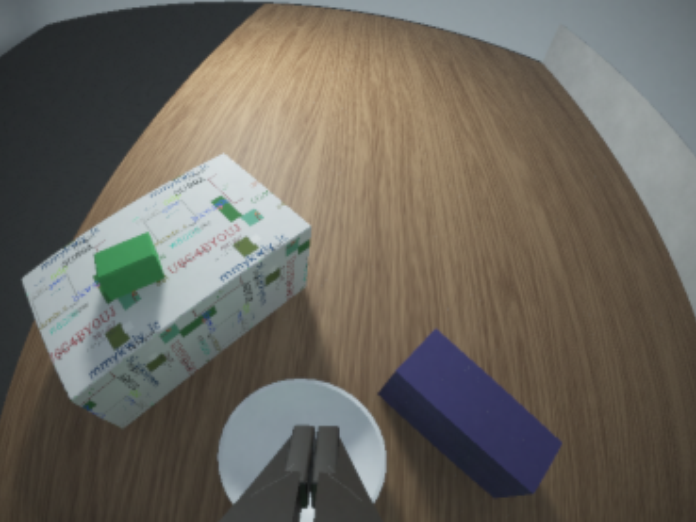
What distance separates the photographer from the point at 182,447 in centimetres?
23.4

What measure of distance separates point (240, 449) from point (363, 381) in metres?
0.114

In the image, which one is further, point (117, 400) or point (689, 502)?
point (689, 502)

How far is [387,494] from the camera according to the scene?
236mm

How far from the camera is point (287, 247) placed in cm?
26.3

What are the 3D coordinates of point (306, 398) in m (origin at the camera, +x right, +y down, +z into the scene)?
(-0.031, 0.102, 0.259)

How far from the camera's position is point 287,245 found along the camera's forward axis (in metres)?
0.261

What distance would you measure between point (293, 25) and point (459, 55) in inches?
16.48

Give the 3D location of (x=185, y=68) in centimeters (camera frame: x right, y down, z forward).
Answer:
(-116.8, -142.1, 225.0)

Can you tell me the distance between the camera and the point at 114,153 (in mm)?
1619

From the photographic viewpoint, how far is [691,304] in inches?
16.64

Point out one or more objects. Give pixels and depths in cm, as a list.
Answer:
- box [183,313]: 21.3 cm
- block [129,266]: 19.7 cm
- bowl [274,424]: 25.3 cm

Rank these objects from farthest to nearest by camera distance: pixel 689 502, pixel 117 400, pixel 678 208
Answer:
pixel 678 208 → pixel 689 502 → pixel 117 400

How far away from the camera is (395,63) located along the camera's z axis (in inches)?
27.20

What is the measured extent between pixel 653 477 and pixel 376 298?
38.0 cm

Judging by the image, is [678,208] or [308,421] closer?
[308,421]

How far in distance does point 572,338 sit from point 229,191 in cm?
37.6

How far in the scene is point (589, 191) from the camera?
0.533 m
